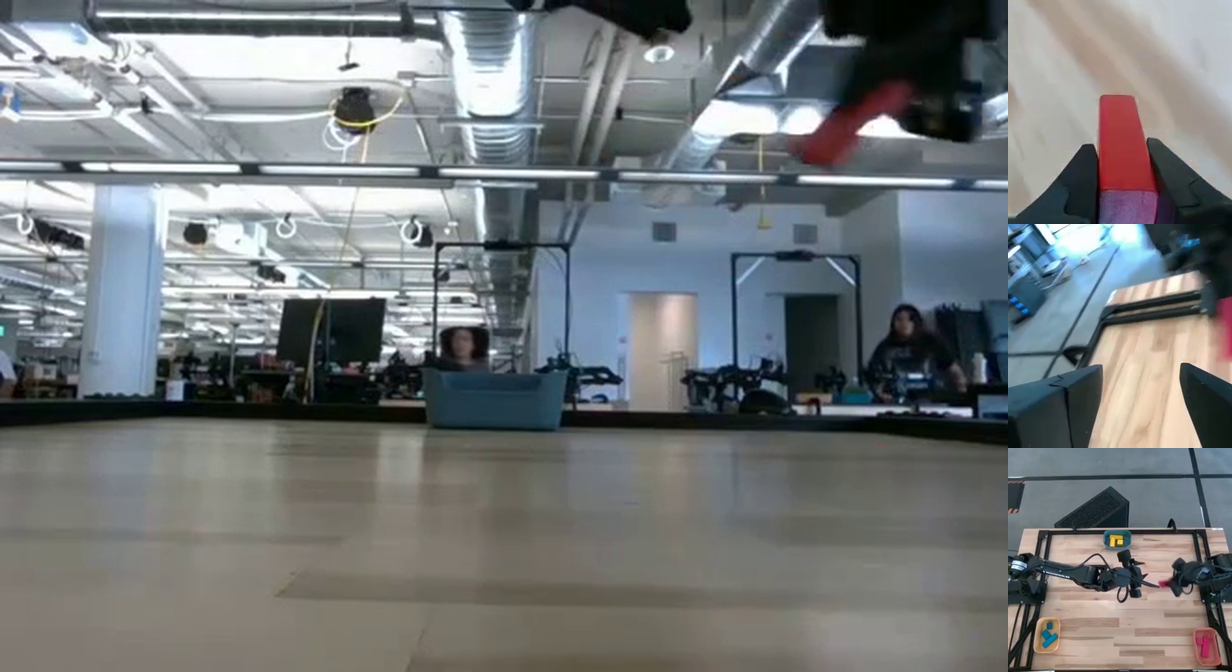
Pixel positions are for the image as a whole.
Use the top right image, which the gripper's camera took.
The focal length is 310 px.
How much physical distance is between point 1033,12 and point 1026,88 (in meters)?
0.118

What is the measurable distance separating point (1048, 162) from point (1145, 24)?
0.198m

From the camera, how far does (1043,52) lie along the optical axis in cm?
41.1

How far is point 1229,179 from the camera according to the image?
290 millimetres

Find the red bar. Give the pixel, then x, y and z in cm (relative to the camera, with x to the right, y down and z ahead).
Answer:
(1120,158), at (0.0, 1.3, 9.0)

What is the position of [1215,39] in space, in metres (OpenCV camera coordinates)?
(0.095, -0.074, 0.326)

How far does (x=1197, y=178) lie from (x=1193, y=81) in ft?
0.841

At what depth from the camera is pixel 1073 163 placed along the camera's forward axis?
0.283 ft

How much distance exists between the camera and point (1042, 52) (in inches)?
16.20

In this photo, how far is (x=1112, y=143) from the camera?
0.097m

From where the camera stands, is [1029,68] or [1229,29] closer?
[1229,29]

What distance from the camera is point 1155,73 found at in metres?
0.342

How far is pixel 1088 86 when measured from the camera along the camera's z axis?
1.216ft

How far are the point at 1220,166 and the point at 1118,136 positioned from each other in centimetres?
21.8

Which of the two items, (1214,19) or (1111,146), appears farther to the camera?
(1214,19)

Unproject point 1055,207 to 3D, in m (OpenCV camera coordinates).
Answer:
(-0.013, 0.019, 0.062)

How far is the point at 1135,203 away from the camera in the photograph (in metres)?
0.078

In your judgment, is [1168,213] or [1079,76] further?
[1079,76]
